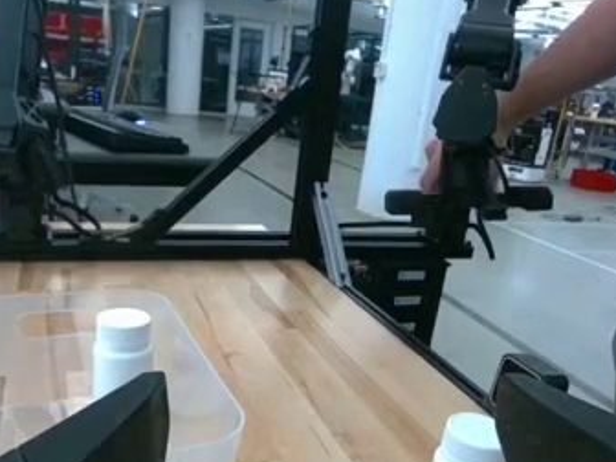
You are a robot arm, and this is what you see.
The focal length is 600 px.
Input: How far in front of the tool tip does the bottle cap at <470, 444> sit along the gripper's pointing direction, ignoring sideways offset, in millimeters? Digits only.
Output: 141
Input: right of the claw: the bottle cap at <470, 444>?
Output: Yes
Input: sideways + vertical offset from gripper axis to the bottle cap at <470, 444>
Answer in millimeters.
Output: right 78 and down 105
